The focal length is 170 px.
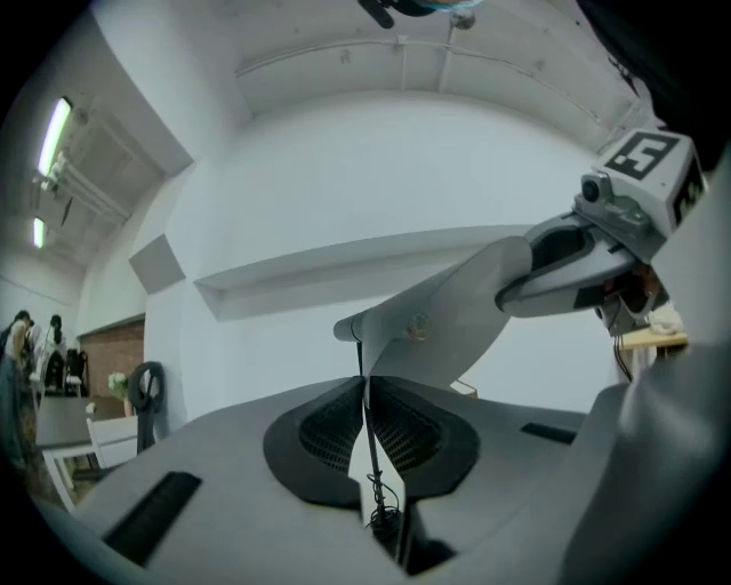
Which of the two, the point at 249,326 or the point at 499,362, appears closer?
the point at 499,362

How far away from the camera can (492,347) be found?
55.0 cm

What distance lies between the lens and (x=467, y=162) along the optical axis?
62.6 centimetres

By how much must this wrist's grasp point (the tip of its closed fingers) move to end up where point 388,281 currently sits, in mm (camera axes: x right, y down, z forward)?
(73, -91, 531)

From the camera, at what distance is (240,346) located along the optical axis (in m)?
0.593

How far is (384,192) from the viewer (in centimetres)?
57.4

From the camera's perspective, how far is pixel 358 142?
68.7 centimetres

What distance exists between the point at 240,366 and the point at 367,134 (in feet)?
4.045

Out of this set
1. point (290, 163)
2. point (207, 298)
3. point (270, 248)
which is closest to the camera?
point (270, 248)

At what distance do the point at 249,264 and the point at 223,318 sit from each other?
0.332 meters

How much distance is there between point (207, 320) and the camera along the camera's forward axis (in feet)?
1.856

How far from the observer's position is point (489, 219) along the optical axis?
52.6 centimetres

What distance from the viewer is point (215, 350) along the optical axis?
1.861 feet

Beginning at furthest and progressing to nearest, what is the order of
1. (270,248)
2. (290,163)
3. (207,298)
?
(290,163) > (207,298) > (270,248)

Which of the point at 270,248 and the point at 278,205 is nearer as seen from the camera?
the point at 270,248

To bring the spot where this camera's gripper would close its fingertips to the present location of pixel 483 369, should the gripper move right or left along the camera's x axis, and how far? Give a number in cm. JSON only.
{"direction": "right", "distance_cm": 41.8}

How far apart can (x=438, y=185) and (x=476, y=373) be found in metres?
0.717

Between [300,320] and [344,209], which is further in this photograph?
[300,320]

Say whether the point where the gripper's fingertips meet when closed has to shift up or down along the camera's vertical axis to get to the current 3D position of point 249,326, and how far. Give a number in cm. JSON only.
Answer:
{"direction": "down", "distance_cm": 8.8}

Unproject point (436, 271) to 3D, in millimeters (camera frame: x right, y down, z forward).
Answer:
(271, -79, 643)

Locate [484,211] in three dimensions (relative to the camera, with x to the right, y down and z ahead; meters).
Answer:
(0.437, -0.297, 0.537)

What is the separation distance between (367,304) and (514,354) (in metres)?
0.618

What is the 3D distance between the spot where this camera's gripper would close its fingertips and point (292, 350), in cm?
57.3

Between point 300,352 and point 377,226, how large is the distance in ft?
1.666

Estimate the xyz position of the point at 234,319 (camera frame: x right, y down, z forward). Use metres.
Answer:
(-0.568, 0.120, 0.629)

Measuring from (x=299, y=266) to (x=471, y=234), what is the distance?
25.76 inches

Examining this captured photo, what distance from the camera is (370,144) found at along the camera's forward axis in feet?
2.215
